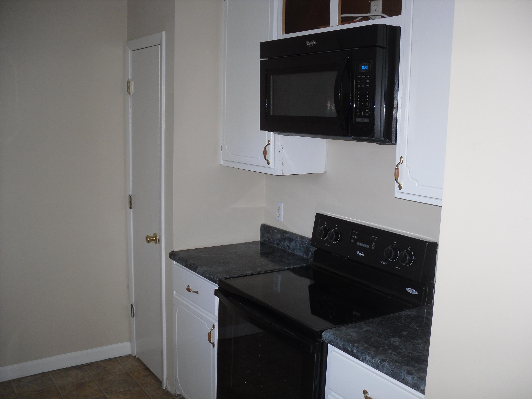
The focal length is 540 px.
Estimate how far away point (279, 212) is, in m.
3.218
